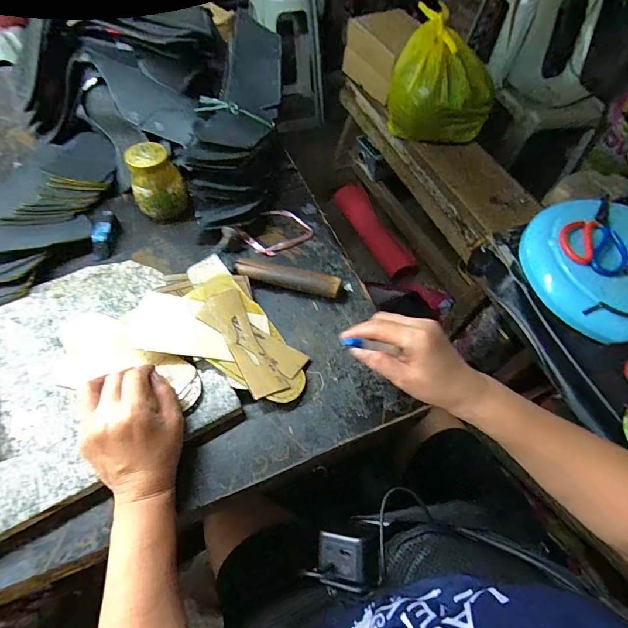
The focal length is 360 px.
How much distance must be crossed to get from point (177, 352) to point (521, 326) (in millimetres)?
541

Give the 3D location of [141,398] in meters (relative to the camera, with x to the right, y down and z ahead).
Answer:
(-0.154, 0.076, 0.325)

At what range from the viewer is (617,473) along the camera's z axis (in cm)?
29.8

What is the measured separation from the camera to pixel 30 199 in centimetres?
52.4

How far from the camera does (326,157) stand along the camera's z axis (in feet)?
6.857

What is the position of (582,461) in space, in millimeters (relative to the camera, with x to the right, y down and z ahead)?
(226, 124, 307)

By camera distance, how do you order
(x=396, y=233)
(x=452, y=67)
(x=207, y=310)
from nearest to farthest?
(x=207, y=310), (x=452, y=67), (x=396, y=233)

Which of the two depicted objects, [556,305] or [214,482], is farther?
[556,305]

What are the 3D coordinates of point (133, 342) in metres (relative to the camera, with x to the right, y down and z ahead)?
(-0.202, 0.032, 0.405)

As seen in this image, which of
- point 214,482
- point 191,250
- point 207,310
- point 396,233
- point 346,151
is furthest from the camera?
point 346,151

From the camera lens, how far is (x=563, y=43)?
1626mm

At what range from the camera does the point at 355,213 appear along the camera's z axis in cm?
149.4

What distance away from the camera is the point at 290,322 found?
0.457 metres

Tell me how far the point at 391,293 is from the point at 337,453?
2.100ft

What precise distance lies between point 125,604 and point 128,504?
2.79 inches

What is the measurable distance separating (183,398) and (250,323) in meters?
0.111

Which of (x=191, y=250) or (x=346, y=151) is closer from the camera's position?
(x=191, y=250)

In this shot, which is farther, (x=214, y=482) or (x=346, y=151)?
(x=346, y=151)

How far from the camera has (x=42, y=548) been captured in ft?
1.080

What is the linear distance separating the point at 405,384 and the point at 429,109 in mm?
923

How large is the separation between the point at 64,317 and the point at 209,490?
272 millimetres

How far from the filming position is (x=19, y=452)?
352 mm

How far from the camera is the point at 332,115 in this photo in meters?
1.967
